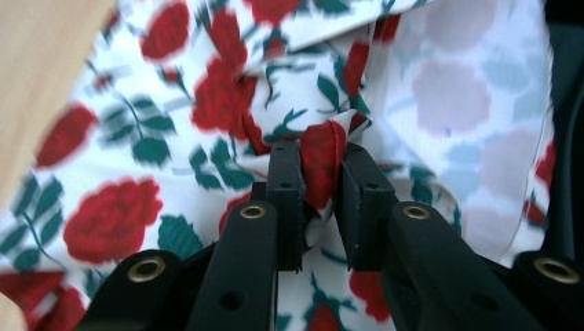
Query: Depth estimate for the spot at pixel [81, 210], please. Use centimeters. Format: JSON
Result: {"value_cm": 12.6}
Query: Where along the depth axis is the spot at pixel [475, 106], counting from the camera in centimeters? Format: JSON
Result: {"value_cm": 13.4}
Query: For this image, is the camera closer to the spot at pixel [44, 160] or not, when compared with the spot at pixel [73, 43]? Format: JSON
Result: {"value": true}
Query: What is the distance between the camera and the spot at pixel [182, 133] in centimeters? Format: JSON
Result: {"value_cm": 14.3}
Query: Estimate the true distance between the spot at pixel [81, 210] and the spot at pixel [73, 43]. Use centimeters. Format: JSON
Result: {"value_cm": 13.1}
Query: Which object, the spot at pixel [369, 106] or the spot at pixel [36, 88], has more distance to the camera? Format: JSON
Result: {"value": "spot at pixel [36, 88]"}
